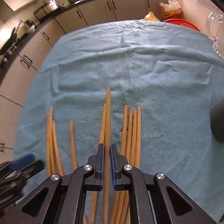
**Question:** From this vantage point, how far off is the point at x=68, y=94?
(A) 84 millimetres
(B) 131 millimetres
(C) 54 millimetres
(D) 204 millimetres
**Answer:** D

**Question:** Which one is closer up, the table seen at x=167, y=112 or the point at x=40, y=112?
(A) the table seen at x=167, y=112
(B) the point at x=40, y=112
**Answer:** A

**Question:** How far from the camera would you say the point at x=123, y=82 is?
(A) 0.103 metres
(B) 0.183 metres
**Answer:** B

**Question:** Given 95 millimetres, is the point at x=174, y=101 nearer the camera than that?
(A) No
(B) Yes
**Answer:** A

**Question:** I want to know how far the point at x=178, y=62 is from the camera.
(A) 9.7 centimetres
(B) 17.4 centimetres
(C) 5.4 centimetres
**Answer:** B

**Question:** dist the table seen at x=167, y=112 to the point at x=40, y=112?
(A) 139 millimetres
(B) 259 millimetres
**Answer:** B

